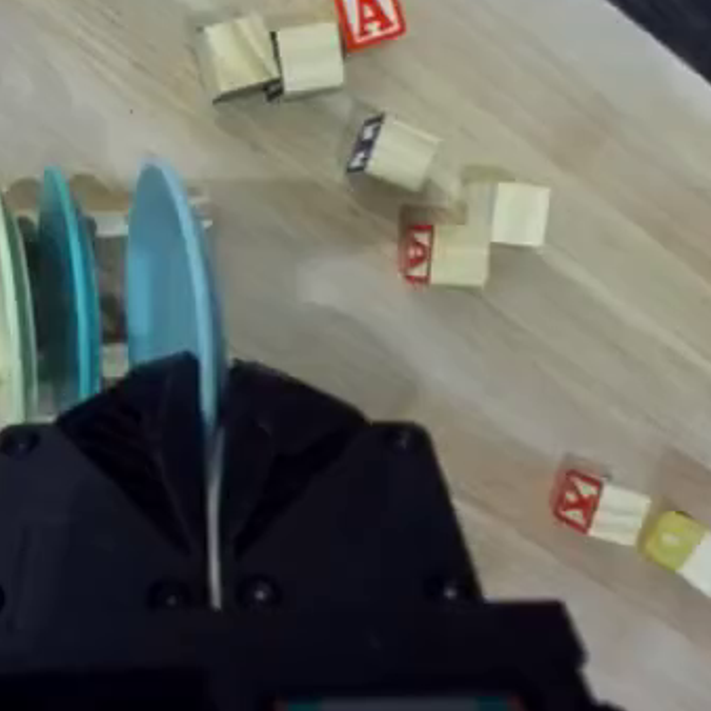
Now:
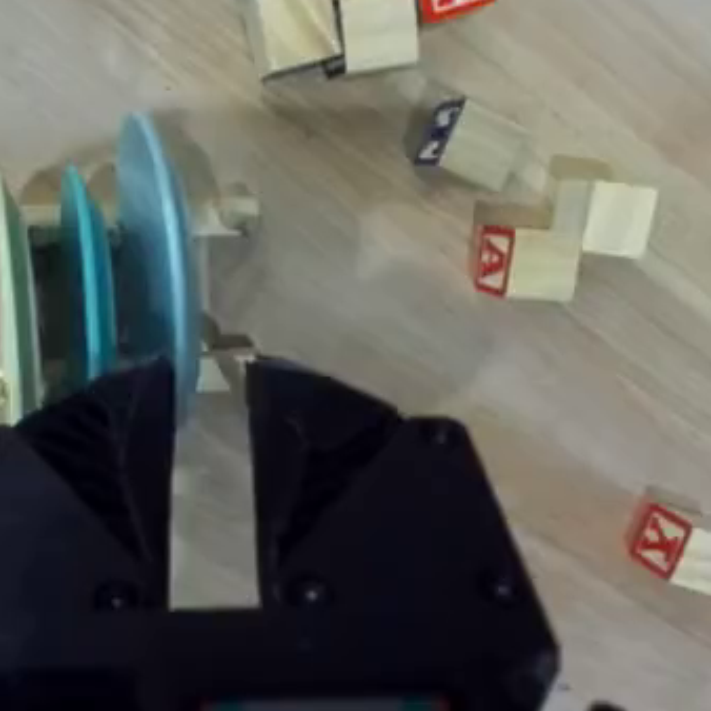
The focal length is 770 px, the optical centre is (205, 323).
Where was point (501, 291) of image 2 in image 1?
[425, 279]
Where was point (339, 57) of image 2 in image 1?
[278, 81]
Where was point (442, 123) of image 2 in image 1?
[367, 136]
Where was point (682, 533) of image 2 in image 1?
[595, 490]
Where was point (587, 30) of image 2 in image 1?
[484, 59]
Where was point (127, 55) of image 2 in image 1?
[96, 83]
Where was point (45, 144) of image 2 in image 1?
[25, 160]
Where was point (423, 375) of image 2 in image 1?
[364, 358]
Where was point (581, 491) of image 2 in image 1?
[508, 459]
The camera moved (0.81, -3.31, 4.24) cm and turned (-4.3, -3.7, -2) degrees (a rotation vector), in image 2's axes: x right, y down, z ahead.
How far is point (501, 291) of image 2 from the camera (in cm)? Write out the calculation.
Same point in image 1: (425, 279)
Lens distortion: small
Corrected for the turn = (425, 279) rotated by (4.3, 3.7, 2) degrees = (484, 228)
Disparity in y = 228 − 291 = -63 px
Pixels from centre = 228 − 323 = -95 px
Depth = (focal length × move down − pixels from centre × move ahead) ÷ disparity = (770 × (-3.31) − (-95) × 4.24) ÷ (-63) = (-2548.7 − (-402.8)) ÷ (-63) = -2145.9 ÷ (-63) = 34.1 cm
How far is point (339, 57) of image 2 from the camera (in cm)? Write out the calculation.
Same point in image 1: (278, 81)
Lens distortion: small
Corrected for the turn = (278, 81) rotated by (4.3, 3.7, 2) degrees = (341, 17)
Disparity in y = 17 − 57 = -40 px
Pixels from centre = 17 − 323 = -306 px
Depth = (focal length × move down − pixels from centre × move ahead) ÷ disparity = (770 × (-3.31) − (-306) × 4.24) ÷ (-40) = (-2548.7 − (-1297.44)) ÷ (-40) = -1251.26 ÷ (-40) = 31.3 cm
